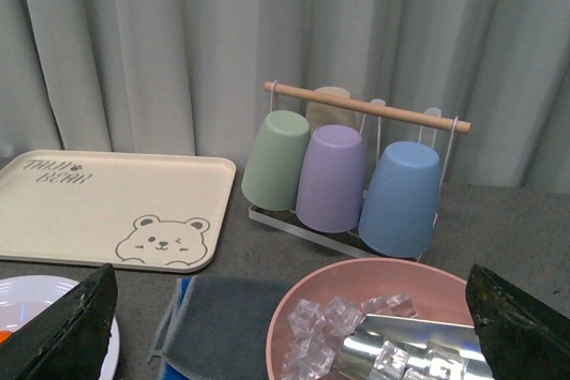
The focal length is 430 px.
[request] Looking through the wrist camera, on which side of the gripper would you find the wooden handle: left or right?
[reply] Right
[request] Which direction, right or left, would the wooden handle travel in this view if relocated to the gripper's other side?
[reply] Left
